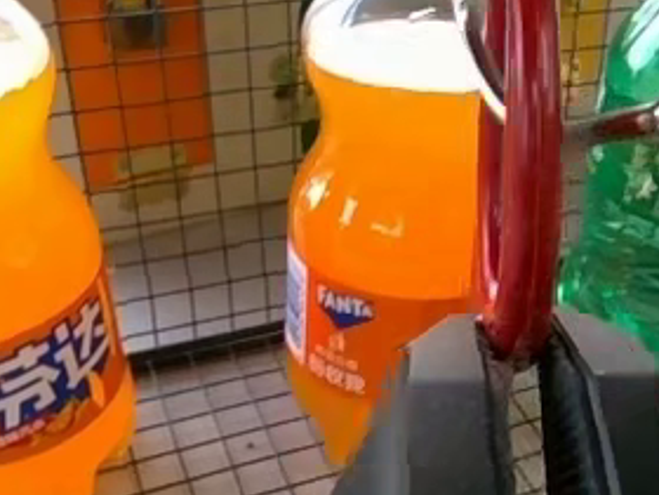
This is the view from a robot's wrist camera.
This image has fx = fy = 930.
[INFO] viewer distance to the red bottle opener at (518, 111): 8.5 centimeters
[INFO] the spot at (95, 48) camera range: 34.5 centimeters
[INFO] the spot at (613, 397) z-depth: 7.4 centimeters
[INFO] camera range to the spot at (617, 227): 27.0 centimeters
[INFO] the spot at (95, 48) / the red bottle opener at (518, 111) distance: 28.5 centimeters
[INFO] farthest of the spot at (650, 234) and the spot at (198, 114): The spot at (198, 114)
